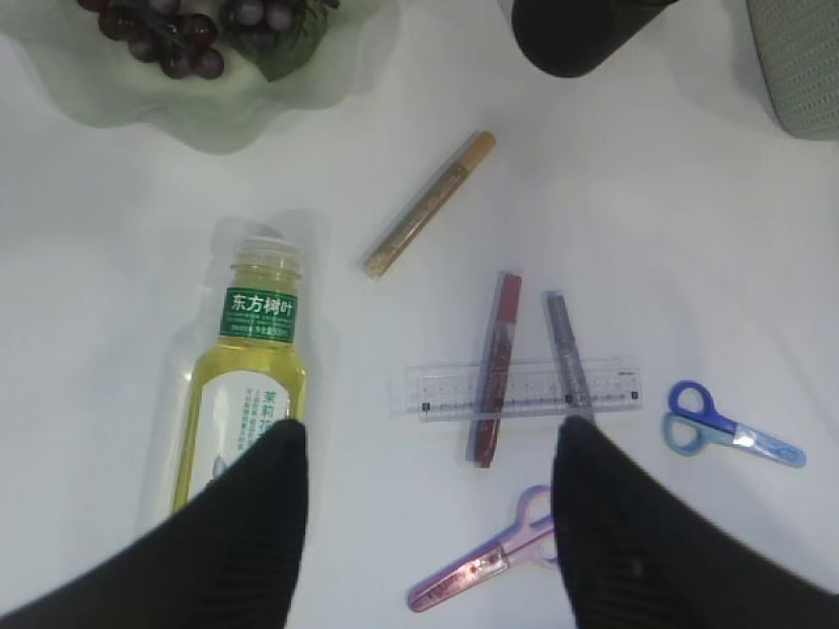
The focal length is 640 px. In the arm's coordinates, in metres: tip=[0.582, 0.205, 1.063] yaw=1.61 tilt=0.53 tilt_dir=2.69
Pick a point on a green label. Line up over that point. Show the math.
Green label: at (264, 315)
Spot straight below the gripper: (305, 391)
Gap right in the picture ≈ -0.023 m
Gap up in the picture ≈ 0.041 m
Picture right, in the arm's axes = (cos(yaw), sin(yaw)) = (cos(1.61), sin(1.61)) = (-0.039, 0.999)
Picture up, in the arm's axes = (-sin(yaw), cos(yaw)) = (-0.999, -0.039)
Move = gap right × picture right + gap up × picture up = -0.023 × (-0.039, 0.999) + 0.041 × (-0.999, -0.039) = (-0.040, -0.025) m
Target = tip + move = (0.582, 0.205) + (-0.040, -0.025) = (0.542, 0.180) m
Length of the move = √((-0.040)² + (-0.025)²) = 0.047 m
Lined up before the move (within 0.02 m)? 0.047 ≥ 0.02, so no
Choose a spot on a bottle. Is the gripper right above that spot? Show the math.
Bottle: at (249, 379)
Spot straight below the gripper: (305, 391)
Gap right in the picture ≈ -0.031 m
Gap up in the picture ≈ 0.007 m
Picture right, in the arm's axes = (cos(yaw), sin(yaw)) = (cos(1.61), sin(1.61)) = (-0.039, 0.999)
Picture up, in the arm's axes = (-sin(yaw), cos(yaw)) = (-0.999, -0.039)
Move = gap right × picture right + gap up × picture up = -0.031 × (-0.039, 0.999) + 0.007 × (-0.999, -0.039) = (-0.006, -0.031) m
Target = tip + move = (0.582, 0.205) + (-0.006, -0.031) = (0.576, 0.174) m
Length of the move = √((-0.006)² + (-0.031)²) = 0.032 m
Lined up (within 0.02 m)? 0.032 ≥ 0.02, so no
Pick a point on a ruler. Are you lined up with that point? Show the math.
Ruler: at (441, 393)
Spot straight below the gripper: (305, 391)
Gap right in the picture ≈ 0.093 m
Gap up in the picture ≈ -0.005 m
Picture right, in the arm's axes = (cos(yaw), sin(yaw)) = (cos(1.61), sin(1.61)) = (-0.039, 0.999)
Picture up, in the arm's axes = (-sin(yaw), cos(yaw)) = (-0.999, -0.039)
Move = gap right × picture right + gap up × picture up = 0.093 × (-0.039, 0.999) + (-0.005) × (-0.999, -0.039) = (0.001, 0.093) m
Target = tip + move = (0.582, 0.205) + (0.001, 0.093) = (0.583, 0.298) m
Length of the move = √(0.001² + 0.093²) = 0.093 m
Lined up (within 0.02 m)? 0.093 ≥ 0.02, so no
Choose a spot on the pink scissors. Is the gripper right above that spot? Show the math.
Pink scissors: at (517, 544)
Spot straight below the gripper: (305, 391)
Gap right in the picture ≈ 0.144 m
Gap up in the picture ≈ -0.103 m
Picture right, in the arm's axes = (cos(yaw), sin(yaw)) = (cos(1.61), sin(1.61)) = (-0.039, 0.999)
Picture up, in the arm's axes = (-sin(yaw), cos(yaw)) = (-0.999, -0.039)
Move = gap right × picture right + gap up × picture up = 0.144 × (-0.039, 0.999) + (-0.103) × (-0.999, -0.039) = (0.097, 0.148) m
Target = tip + move = (0.582, 0.205) + (0.097, 0.148) = (0.679, 0.353) m
Length of the move = √(0.097² + 0.148²) = 0.177 m
Lined up (within 0.02 m)? 0.177 ≥ 0.02, so no
